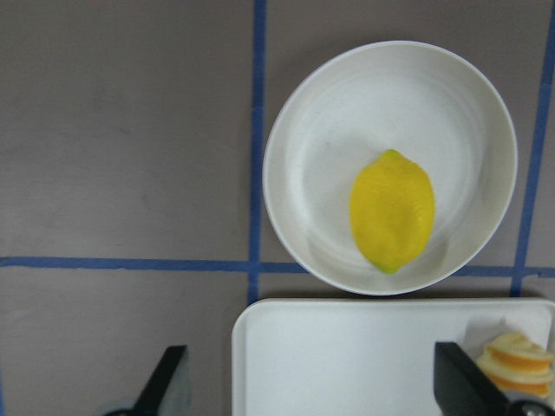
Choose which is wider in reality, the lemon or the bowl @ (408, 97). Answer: the bowl
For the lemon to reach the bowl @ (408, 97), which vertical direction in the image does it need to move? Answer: up
